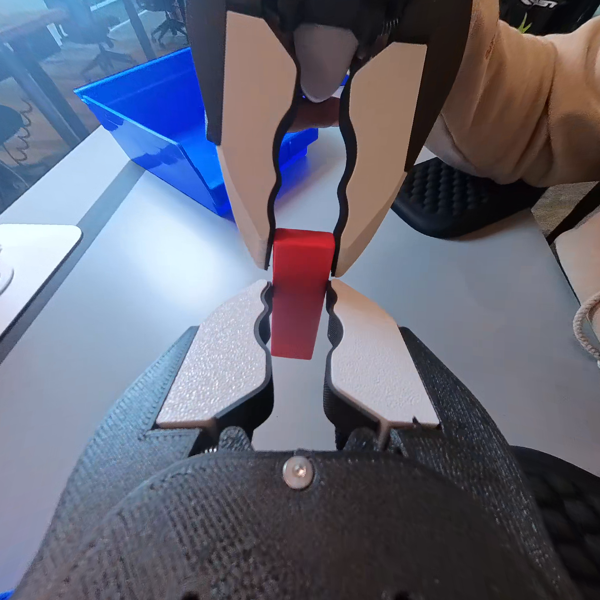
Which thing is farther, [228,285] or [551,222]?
[551,222]

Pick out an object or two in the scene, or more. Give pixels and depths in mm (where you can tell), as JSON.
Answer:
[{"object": "blue bin", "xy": [156, 130]}, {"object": "red rectangular block", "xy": [298, 308], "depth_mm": 142}]

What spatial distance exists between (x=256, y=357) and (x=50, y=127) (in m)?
3.54

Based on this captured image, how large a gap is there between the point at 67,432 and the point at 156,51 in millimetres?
4811

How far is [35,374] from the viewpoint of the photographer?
245 mm

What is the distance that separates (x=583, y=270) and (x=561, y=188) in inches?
68.53

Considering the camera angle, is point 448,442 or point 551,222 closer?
point 448,442

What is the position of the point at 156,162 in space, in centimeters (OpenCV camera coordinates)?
(-20.6, -19.7, 36.1)

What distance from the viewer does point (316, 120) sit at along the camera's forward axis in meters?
0.14

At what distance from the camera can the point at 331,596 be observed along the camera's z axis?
3.6 cm

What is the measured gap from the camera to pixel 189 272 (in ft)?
0.99

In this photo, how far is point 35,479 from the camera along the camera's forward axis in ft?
0.65

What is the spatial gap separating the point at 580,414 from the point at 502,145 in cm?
25.4

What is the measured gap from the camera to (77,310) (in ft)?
0.93

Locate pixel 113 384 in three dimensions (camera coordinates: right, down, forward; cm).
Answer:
(-17.3, 7.8, 23.4)

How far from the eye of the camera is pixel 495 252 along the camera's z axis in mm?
279

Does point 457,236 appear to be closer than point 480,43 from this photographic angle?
No

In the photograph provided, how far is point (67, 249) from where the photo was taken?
0.33 m
